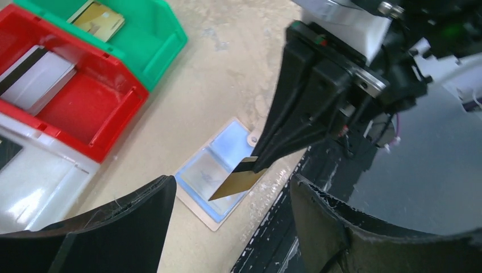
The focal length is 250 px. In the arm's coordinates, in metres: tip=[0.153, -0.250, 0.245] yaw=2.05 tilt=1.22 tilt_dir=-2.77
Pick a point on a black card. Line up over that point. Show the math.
Black card: pixel (11, 148)
Spot straight below the gripper: (194, 211)
Error right in the picture ≈ -0.236 m
Error up in the picture ≈ 0.070 m
Picture right, in the arm's axes = (cos(yaw), sin(yaw)) = (cos(2.05), sin(2.05)) = (-0.461, 0.887)
Picture up, in the arm's axes = (-sin(yaw), cos(yaw)) = (-0.887, -0.461)
Move = error right * picture right + error up * picture up = -0.236 * (-0.461, 0.887) + 0.070 * (-0.887, -0.461) = (0.047, -0.242) m
New position = tip + move = (0.153, -0.250) + (0.047, -0.242) = (0.200, -0.492) m
Length of the move = sqrt(0.047^2 + (-0.242)^2) = 0.247 m
Lined up before the move (within 0.02 m)? 0.247 >= 0.02, so no
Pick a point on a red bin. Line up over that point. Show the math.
Red bin: pixel (84, 118)
Spot straight below the gripper: (194, 211)
Error right in the picture ≈ -0.166 m
Error up in the picture ≈ 0.123 m
Picture right, in the arm's axes = (cos(yaw), sin(yaw)) = (cos(2.05), sin(2.05)) = (-0.461, 0.887)
Picture up, in the arm's axes = (-sin(yaw), cos(yaw)) = (-0.887, -0.461)
Move = error right * picture right + error up * picture up = -0.166 * (-0.461, 0.887) + 0.123 * (-0.887, -0.461) = (-0.033, -0.204) m
New position = tip + move = (0.153, -0.250) + (-0.033, -0.204) = (0.120, -0.454) m
Length of the move = sqrt((-0.033)^2 + (-0.204)^2) = 0.207 m
Lined up before the move (within 0.02 m)? 0.207 >= 0.02, so no
